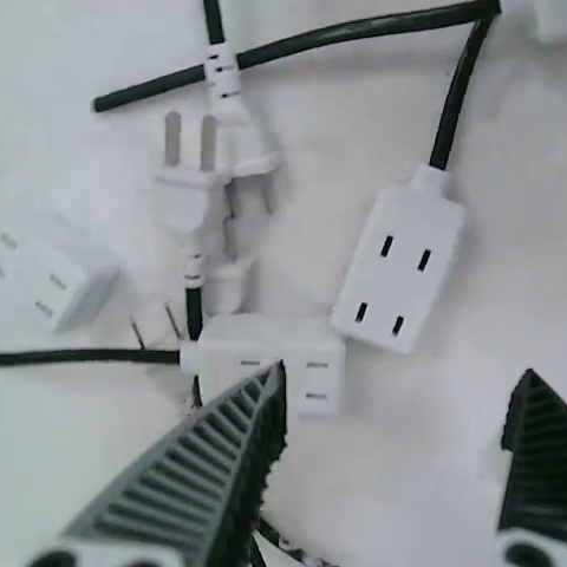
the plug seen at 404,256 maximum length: 6.3cm.
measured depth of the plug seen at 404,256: 17.6cm.
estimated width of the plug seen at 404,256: 3.1cm.
